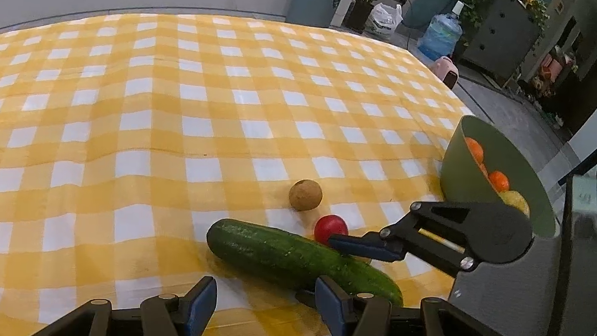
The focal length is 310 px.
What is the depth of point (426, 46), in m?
2.007
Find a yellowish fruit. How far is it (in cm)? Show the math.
Pixel: (305, 195)
Opposite edges: (289, 200), (321, 190)
Span in pixels = √((321 - 289)² + (200 - 190)²) = 34 px
Physical span ≈ 3.0 cm
Depth = focal length · physical span / span in pixels = 310 · 3.0 / 34 = 27.4 cm
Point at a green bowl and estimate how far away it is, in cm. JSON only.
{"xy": [464, 181], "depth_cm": 29.3}
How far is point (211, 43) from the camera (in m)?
0.405
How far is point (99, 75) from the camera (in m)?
0.311
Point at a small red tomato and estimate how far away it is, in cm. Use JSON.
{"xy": [330, 225], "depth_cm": 24.7}
